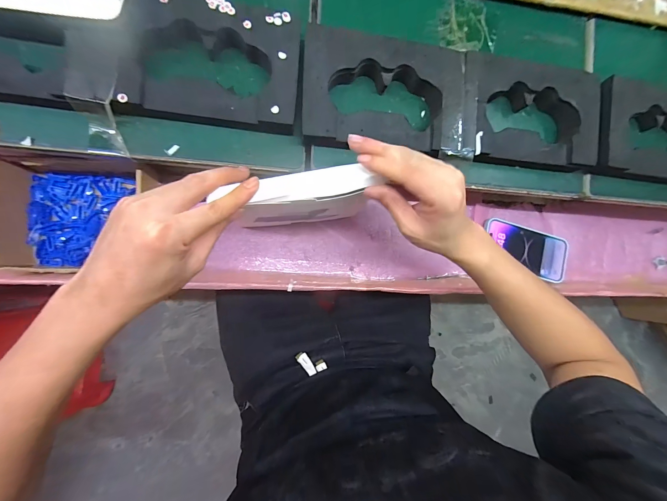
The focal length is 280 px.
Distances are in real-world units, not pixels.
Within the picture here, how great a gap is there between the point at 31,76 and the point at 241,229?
0.26m

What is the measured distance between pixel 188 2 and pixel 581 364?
0.58 meters

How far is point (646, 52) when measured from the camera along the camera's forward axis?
1.437 feet

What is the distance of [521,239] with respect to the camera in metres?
0.49

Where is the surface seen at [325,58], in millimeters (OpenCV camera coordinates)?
(-9, -218, 319)

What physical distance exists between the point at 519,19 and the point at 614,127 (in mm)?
197

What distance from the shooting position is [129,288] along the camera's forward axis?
0.22 m

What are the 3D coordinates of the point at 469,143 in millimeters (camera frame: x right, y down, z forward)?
(168, -132, 347)

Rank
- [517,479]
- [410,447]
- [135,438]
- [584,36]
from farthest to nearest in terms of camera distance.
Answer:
[135,438]
[584,36]
[410,447]
[517,479]

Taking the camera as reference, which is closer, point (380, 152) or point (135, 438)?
point (380, 152)

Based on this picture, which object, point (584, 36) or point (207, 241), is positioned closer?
point (207, 241)

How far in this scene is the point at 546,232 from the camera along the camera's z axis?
50.4 centimetres

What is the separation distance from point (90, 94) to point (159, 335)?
904 mm

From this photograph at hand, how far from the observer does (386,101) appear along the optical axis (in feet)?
1.20

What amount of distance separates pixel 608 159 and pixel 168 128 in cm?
56.3

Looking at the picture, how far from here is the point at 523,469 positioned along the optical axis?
212 mm

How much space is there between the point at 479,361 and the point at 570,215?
941mm

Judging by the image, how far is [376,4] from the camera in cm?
35.7

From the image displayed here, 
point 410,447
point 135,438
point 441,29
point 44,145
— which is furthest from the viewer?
point 135,438

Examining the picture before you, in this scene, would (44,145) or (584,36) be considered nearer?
(44,145)

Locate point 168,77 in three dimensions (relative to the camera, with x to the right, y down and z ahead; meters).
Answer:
(-0.180, -0.188, 0.306)

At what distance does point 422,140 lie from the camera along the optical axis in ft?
1.14

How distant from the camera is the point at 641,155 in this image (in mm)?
394
